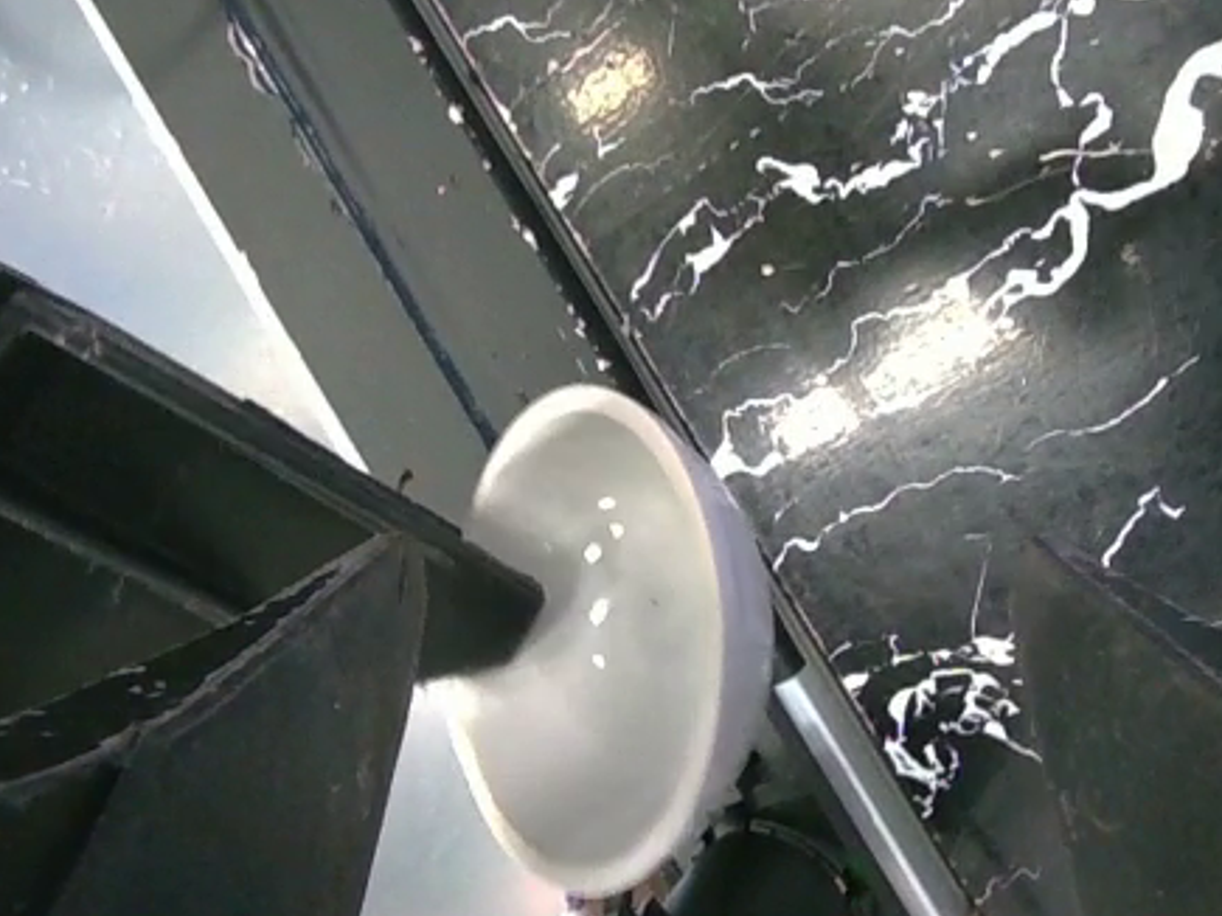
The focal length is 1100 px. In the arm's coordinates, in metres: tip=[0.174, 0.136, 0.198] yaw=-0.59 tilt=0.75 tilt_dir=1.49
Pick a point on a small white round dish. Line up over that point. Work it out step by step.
Small white round dish: at (636, 706)
Where the gripper would land: (714, 551)
Offset right in the image ≈ -0.004 m
Offset up in the image ≈ -0.014 m
Image right, in the arm's axes = (cos(yaw), sin(yaw)) = (cos(-0.59), sin(-0.59)) = (0.831, -0.556)
Image up, in the arm's axes = (-sin(yaw), cos(yaw)) = (0.556, 0.831)
Move = offset right × image right + offset up × image up = -0.004 × (0.831, -0.556) + (-0.014) × (0.556, 0.831) = (-0.011, -0.009) m
New position = tip + move = (0.174, 0.136) + (-0.011, -0.009) = (0.163, 0.127) m
Length of the move = √((-0.011)² + (-0.009)²) = 0.014 m
Already lined up (within 0.02 m)? 0.014 < 0.02, so yes
